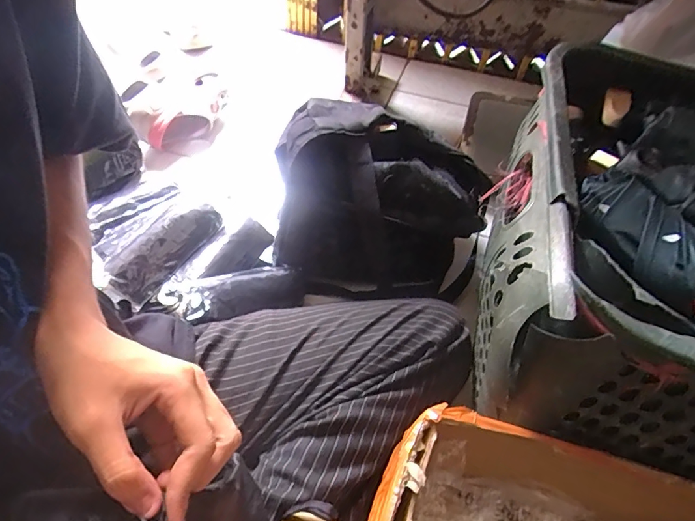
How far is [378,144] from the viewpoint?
545 millimetres

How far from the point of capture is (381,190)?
0.53 metres

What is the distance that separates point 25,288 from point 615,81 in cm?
58.6

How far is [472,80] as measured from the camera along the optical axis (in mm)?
1043

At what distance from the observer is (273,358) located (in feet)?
1.49

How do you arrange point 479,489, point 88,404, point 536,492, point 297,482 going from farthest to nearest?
point 479,489 → point 536,492 → point 297,482 → point 88,404

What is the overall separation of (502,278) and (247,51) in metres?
1.43

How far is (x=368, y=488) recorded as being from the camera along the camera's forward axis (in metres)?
0.41

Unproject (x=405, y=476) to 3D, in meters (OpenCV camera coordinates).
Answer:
(0.043, 0.161, 0.328)

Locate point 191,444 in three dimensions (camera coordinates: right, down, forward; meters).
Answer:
(-0.085, 0.101, 0.241)

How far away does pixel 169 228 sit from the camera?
570mm

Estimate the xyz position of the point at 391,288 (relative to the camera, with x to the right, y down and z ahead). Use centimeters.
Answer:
(6.9, 4.3, 68.2)

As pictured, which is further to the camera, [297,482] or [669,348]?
[297,482]

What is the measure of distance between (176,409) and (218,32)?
155.6 cm

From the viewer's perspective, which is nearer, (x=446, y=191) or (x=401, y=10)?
(x=446, y=191)

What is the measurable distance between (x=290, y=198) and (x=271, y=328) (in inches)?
7.10

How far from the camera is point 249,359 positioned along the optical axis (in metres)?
0.46

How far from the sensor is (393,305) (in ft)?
1.67

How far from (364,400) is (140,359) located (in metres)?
0.23

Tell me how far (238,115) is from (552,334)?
1.51 meters

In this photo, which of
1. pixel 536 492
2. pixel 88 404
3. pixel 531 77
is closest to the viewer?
pixel 88 404

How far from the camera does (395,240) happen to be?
0.57 m

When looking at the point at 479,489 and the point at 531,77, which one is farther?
the point at 531,77
